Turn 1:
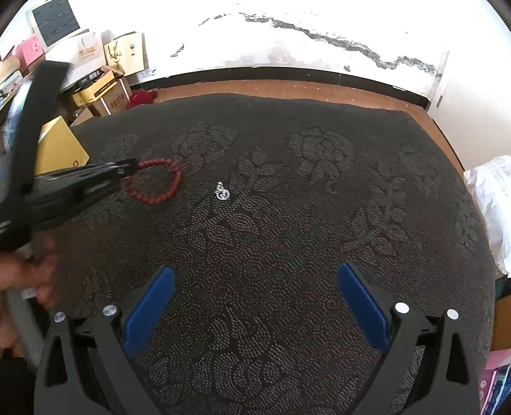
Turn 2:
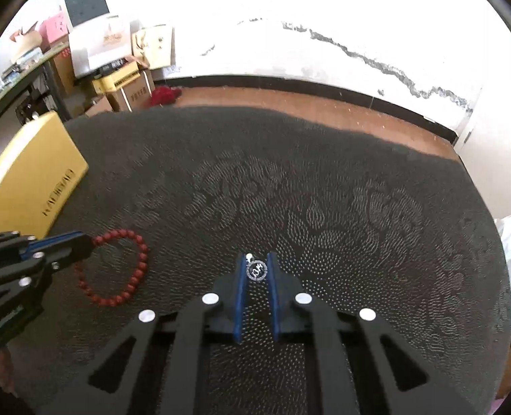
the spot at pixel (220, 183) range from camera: 193 mm
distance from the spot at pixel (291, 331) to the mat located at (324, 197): 137 mm
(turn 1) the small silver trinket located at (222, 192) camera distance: 217 mm
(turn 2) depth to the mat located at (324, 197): 181 mm
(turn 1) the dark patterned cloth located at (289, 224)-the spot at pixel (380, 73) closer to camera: the dark patterned cloth located at (289, 224)
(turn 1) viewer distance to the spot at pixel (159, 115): 322 mm
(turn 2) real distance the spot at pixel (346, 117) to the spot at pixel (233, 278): 1264 mm
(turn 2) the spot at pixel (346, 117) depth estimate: 1071 mm
